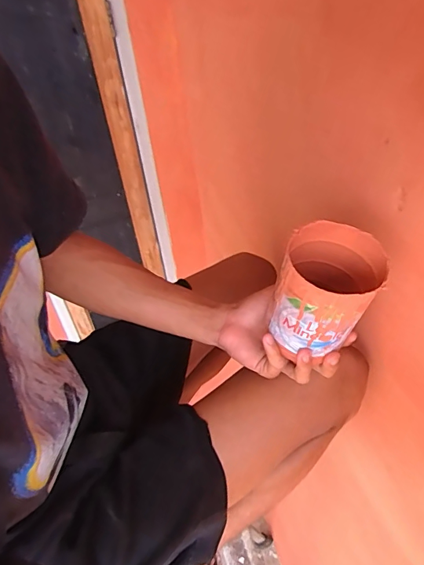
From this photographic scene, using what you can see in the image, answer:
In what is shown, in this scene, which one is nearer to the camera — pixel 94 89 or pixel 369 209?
pixel 369 209

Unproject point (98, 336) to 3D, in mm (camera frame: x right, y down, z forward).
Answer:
(-168, 81, 628)

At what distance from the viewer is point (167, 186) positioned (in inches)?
55.53

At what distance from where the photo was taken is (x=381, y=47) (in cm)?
37.2

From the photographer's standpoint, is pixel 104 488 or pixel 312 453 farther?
pixel 312 453

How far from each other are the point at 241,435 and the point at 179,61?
1.010 metres

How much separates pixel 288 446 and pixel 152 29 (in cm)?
110.3

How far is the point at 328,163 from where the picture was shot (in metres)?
0.513

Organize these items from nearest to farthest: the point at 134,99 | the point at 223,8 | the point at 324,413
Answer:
the point at 324,413, the point at 223,8, the point at 134,99

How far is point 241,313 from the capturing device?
0.486 meters

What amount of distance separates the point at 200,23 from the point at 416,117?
2.773 ft

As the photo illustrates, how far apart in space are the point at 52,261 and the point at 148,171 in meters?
0.971

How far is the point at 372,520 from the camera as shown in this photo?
25.77 inches

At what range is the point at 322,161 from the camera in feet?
1.723

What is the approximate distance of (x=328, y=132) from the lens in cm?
49.6

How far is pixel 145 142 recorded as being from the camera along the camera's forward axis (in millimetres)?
1325

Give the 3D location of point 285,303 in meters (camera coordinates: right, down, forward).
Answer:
(0.067, 0.019, 0.384)

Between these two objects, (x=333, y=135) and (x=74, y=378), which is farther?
(x=333, y=135)

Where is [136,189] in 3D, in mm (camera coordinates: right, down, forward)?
(-245, -306, 1382)

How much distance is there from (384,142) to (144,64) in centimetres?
97.4

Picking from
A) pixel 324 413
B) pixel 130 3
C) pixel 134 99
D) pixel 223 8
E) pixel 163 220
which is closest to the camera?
pixel 324 413

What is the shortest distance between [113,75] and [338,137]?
2.941ft

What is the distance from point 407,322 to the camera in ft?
1.452
